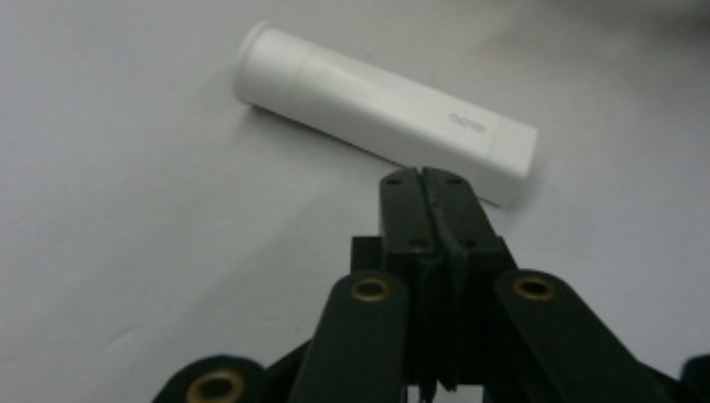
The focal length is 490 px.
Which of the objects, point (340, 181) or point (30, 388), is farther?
point (340, 181)

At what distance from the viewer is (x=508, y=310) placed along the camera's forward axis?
65 mm

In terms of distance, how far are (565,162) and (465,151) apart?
0.045 metres

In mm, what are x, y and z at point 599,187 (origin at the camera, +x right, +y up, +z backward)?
(79, 4, -155)

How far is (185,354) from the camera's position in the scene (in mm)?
124

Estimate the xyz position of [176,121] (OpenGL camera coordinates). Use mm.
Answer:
(-56, 25, -157)

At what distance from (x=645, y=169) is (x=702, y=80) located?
5.8cm

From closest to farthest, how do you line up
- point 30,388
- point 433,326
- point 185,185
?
point 433,326 → point 30,388 → point 185,185

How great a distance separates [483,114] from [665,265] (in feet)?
0.231

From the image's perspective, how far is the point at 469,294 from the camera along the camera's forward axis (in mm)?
74

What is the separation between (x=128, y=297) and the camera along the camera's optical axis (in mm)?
130

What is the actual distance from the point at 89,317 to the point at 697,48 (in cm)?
23.4

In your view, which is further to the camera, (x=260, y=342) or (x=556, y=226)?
(x=556, y=226)

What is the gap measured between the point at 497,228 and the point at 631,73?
0.093 m

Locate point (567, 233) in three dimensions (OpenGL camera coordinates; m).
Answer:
(0.064, -0.010, -0.145)

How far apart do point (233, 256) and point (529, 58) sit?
0.423ft

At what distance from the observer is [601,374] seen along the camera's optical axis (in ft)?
0.176

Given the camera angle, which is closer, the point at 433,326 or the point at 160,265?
the point at 433,326

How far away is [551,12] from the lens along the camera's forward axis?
195 millimetres

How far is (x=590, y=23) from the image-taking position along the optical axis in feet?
0.634

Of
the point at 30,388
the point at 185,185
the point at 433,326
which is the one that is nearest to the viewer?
the point at 433,326

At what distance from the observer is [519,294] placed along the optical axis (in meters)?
0.068

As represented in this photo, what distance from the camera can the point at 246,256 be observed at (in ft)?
0.449
